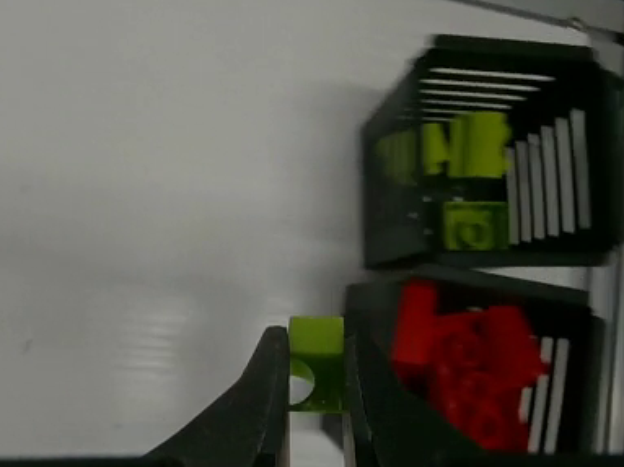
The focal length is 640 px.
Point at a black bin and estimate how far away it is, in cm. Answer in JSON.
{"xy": [491, 160], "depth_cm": 29.7}
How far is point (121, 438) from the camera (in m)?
0.30
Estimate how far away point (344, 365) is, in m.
0.14
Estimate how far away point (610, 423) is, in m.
0.37
